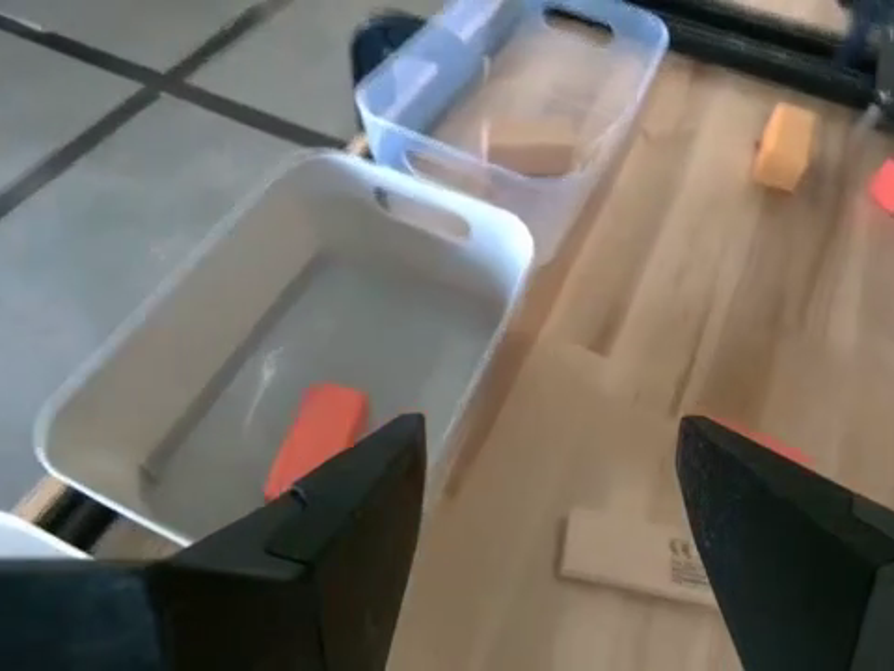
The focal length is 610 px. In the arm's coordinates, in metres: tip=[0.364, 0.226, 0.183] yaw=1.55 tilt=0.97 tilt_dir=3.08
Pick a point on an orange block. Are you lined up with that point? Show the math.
Orange block: pixel (326, 429)
Where the gripper would land if lowered vertically: (512, 635)
Gap right in the picture ~ -0.088 m
Gap up in the picture ~ 0.081 m
Picture right, in the arm's axes = (cos(yaw), sin(yaw)) = (cos(1.55), sin(1.55)) = (0.021, 1.000)
Picture up, in the arm's axes = (-sin(yaw), cos(yaw)) = (-1.000, 0.021)
Move = gap right * picture right + gap up * picture up = -0.088 * (0.021, 1.000) + 0.081 * (-1.000, 0.021) = (-0.083, -0.086) m
Goal = tip + move = (0.364, 0.226) + (-0.083, -0.086) = (0.281, 0.140) m
Distance to move = sqrt((-0.083)**2 + (-0.086)**2) = 0.120 m
Lined up (within 0.02 m)? 0.120 >= 0.02, so no
